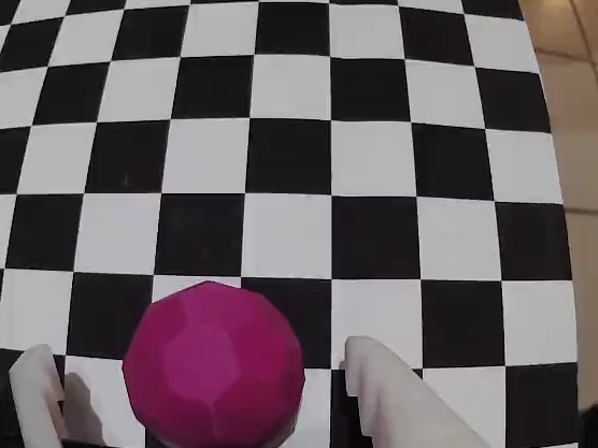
true width of the pink ball - 3.3 cm
the pink ball depth from viewpoint - 9.7 cm
